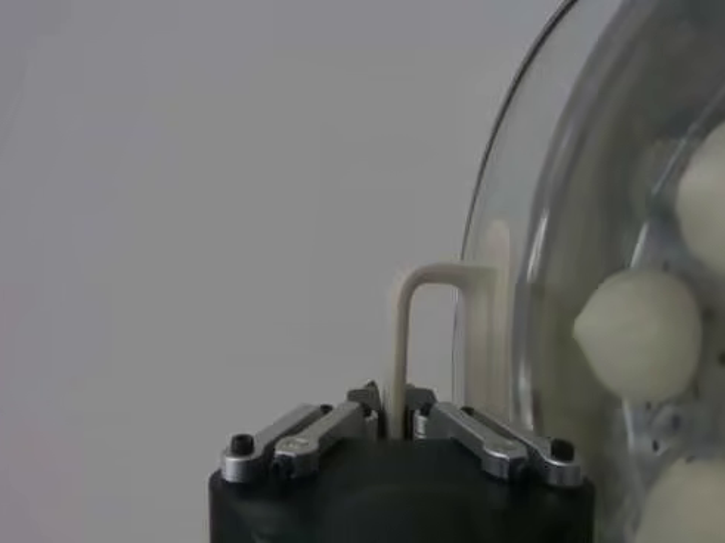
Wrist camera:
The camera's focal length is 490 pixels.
Using depth, how far is pixel (71, 456) from pixel (318, 371)? Roughly is fine.
Answer:
26 cm.
what is distance of pixel (42, 320) to the camera
Roughly is fine.
Answer:
48 cm.
What's the z-distance of pixel (210, 266) from the camera? Roughly is fine.
Answer:
49 cm.
What's the z-distance of pixel (437, 368) from the camera? Roughly is fine.
Answer:
50 cm.
So how far away from us is pixel (318, 371) in this picture? Roughly is fine.
Answer:
50 cm.
Pixel (458, 196) closer than 70 cm to the lens? (yes/no)
Answer:
Yes.
distance from pixel (3, 450) to pixel (210, 266)? Roughly is fine.
Answer:
27 cm.
the depth at pixel (3, 450)? Roughly is fine.
Answer:
48 cm.
